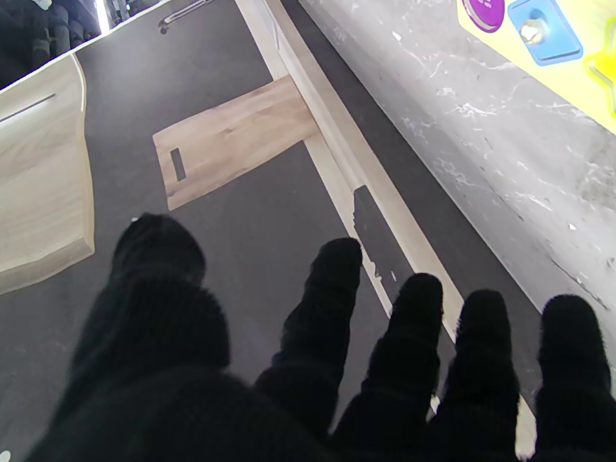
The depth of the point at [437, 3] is 271mm.
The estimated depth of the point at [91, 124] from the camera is 856mm.
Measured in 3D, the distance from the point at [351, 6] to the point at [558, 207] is 329mm.
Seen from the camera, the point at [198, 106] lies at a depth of 799mm.
